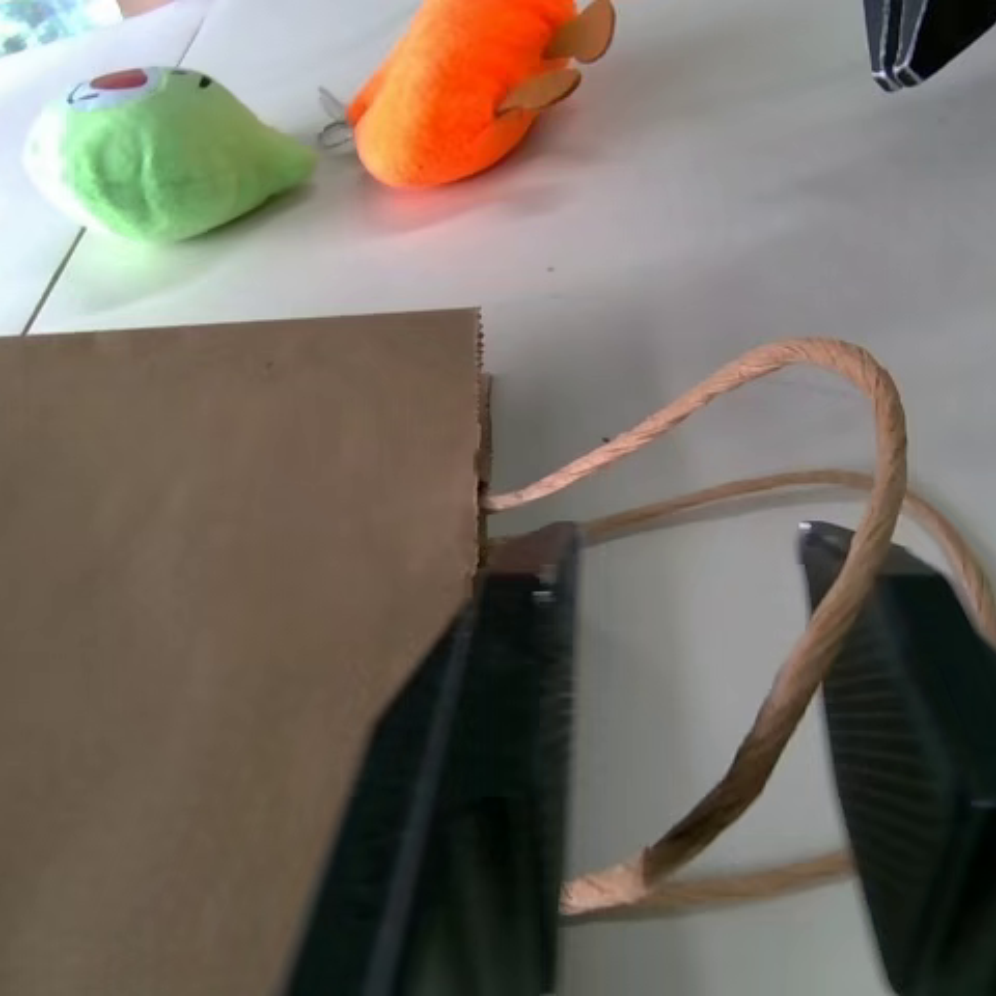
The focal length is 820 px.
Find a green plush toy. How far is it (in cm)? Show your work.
Pixel: (146, 154)
Edges: (113, 232), (216, 86)
Size in pixels = sqrt((216 - 113)**2 + (232 - 86)**2) = 179 px
Physical size ~ 6.4 cm
Depth = focal length * physical size / size in pixels = 820 * 6.4 / 179 = 29.3 cm
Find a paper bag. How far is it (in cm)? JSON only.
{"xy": [212, 528], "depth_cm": 17.0}
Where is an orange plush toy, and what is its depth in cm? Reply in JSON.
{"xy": [478, 67], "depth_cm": 27.1}
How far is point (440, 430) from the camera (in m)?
0.18
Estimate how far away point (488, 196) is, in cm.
28.0
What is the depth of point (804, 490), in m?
0.17
